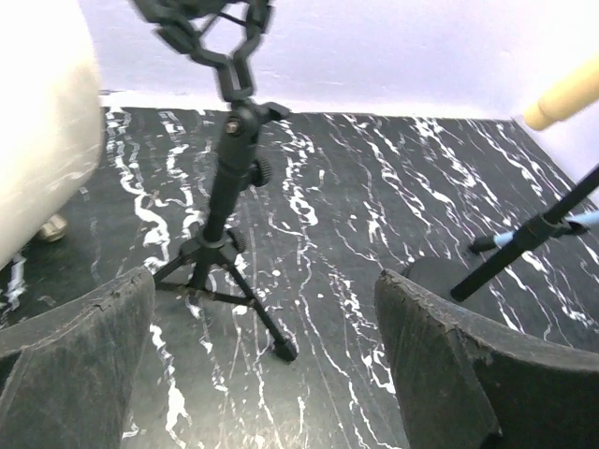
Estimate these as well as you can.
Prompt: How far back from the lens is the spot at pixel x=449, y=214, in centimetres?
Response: Approximately 55.5 cm

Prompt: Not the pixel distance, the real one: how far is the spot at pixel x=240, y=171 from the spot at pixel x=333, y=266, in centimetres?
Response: Approximately 22.1 cm

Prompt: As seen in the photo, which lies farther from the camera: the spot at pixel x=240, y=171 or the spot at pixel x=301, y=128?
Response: The spot at pixel x=301, y=128

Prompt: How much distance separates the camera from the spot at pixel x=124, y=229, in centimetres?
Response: Approximately 37.3 cm

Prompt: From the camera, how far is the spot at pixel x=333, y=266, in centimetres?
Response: Approximately 43.1 cm

